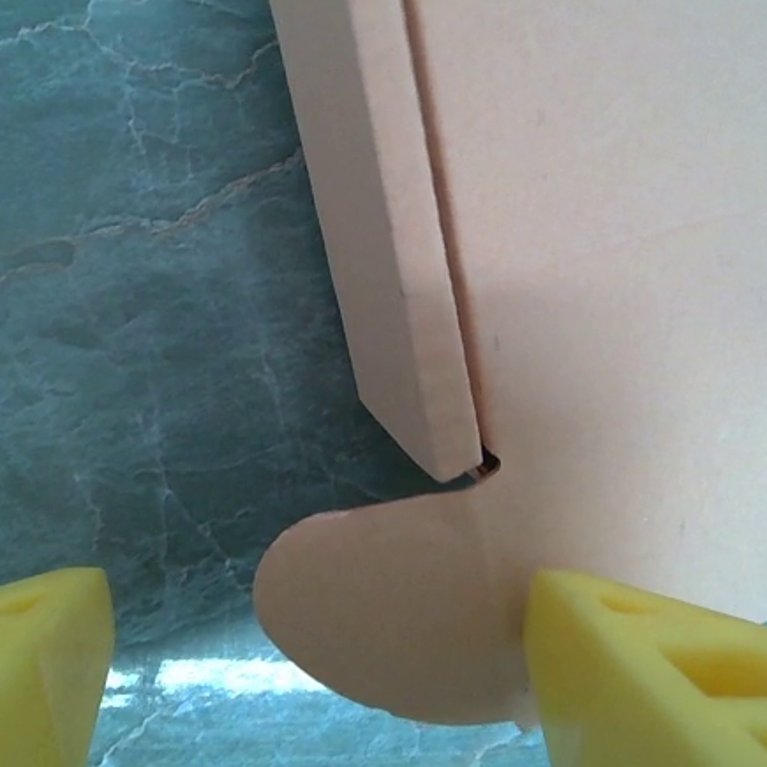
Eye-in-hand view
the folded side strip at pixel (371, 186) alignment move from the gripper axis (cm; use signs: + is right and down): [0.7, -5.1]
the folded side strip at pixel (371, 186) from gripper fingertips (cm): 5.6
